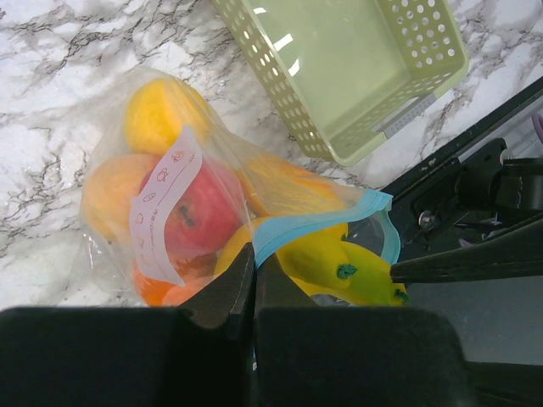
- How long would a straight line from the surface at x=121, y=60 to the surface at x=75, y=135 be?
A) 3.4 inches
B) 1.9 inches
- A)
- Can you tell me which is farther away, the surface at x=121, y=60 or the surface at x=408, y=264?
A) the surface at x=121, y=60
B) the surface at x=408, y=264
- A)
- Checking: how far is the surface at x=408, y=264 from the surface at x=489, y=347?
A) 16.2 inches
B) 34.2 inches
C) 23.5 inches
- C)
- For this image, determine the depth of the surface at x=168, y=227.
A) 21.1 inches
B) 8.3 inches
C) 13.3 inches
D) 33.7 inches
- B)
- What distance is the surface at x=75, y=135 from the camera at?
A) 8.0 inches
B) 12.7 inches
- B)
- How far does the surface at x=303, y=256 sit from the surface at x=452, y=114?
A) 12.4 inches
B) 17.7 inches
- B)
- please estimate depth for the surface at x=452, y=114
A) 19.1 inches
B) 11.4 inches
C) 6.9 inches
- A)
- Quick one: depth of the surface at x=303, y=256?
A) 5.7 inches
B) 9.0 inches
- A)
